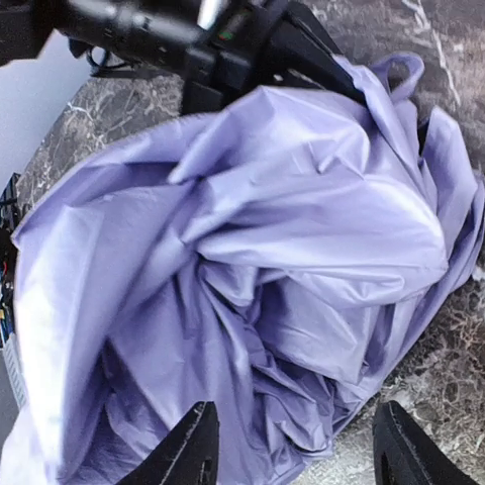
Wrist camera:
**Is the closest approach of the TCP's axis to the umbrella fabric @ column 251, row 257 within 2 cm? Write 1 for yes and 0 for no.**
0

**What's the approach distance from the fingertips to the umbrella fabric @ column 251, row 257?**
0.055 m

